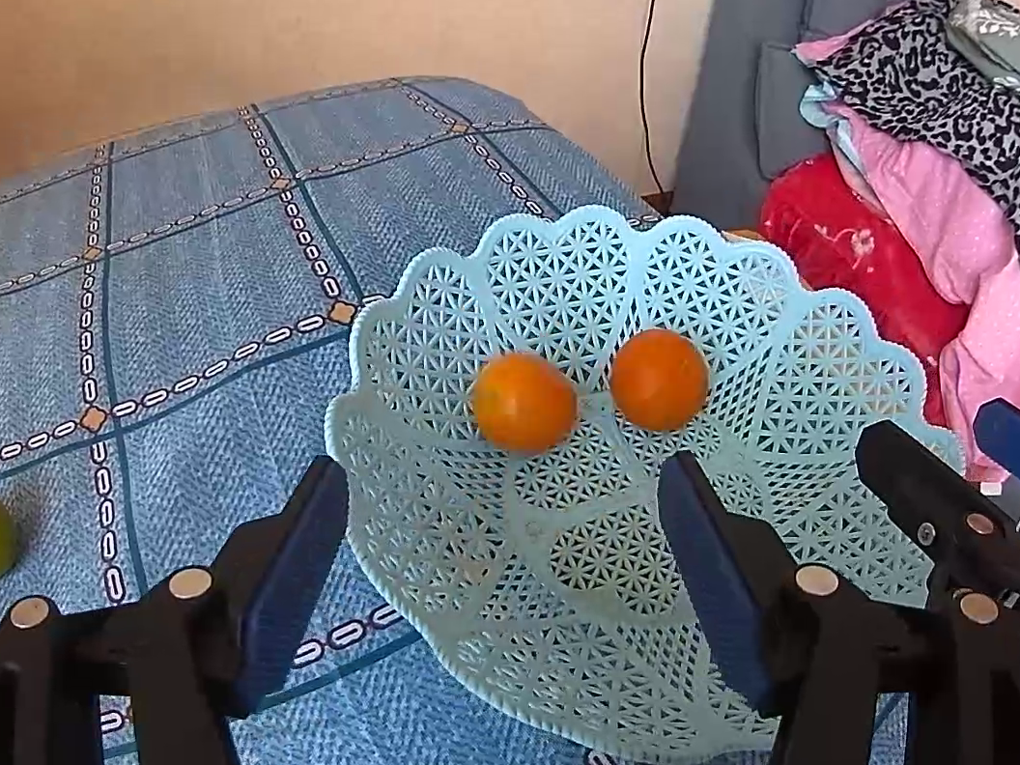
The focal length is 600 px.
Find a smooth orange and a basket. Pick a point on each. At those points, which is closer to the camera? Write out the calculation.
Smooth orange: at (656, 372), depth ≈ 22.3 cm
Basket: at (538, 577), depth ≈ 18.2 cm
Compare the depths: 18.2 < 22.3
Answer: basket
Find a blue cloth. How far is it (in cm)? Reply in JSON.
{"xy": [114, 337], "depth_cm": 24.3}
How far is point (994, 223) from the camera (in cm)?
80.1
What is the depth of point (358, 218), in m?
0.31
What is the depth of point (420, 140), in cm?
38.0
